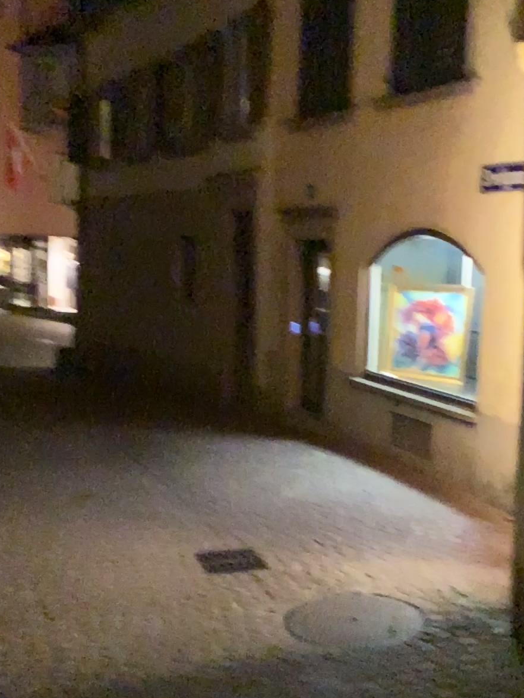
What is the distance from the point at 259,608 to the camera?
488 cm

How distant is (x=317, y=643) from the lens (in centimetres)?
443

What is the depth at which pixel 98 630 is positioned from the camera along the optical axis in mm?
4556

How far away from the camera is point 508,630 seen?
452 cm

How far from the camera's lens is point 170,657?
4.26 metres
